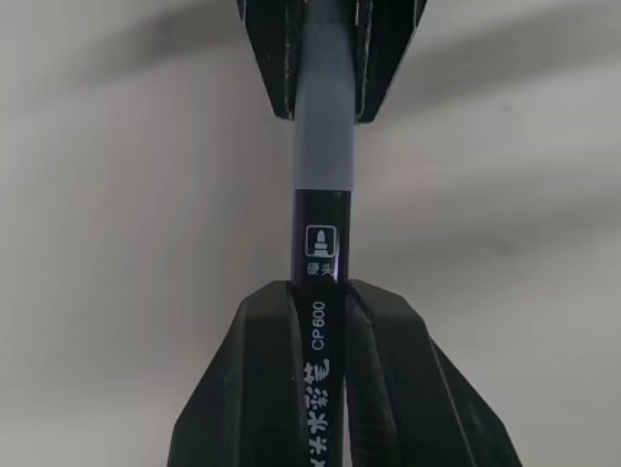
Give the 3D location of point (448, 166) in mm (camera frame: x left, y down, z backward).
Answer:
(-28, -14, -121)

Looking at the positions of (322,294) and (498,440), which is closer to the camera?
(498,440)

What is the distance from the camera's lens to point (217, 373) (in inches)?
2.73

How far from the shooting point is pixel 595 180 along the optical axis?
0.374ft

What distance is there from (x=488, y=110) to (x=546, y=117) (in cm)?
1.1

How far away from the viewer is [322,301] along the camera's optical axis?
90mm

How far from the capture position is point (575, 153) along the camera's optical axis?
0.116 m

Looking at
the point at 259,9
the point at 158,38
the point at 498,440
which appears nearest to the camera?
the point at 498,440

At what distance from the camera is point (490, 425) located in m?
0.065

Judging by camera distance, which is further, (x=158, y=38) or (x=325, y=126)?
(x=158, y=38)

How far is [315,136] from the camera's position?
94 millimetres

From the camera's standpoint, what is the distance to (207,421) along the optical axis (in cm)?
6.3

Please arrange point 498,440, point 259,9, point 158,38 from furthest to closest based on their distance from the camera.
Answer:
point 158,38
point 259,9
point 498,440

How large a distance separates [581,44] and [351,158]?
5.9 centimetres

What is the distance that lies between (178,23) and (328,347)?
105 millimetres

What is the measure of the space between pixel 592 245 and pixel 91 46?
142 mm

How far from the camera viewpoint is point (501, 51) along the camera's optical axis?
0.402 ft

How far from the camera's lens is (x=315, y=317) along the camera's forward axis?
0.089 m

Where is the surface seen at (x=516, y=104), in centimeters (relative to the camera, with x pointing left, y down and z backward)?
(-4.2, -2.6, -12.1)

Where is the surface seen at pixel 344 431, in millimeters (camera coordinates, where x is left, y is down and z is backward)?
(-5, 31, -88)

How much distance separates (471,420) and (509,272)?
0.055 m
